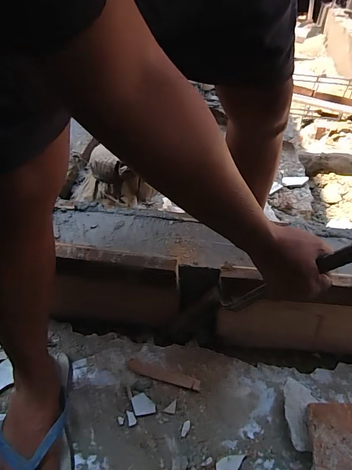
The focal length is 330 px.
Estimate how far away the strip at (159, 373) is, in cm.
65.4
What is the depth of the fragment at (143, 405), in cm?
61.1
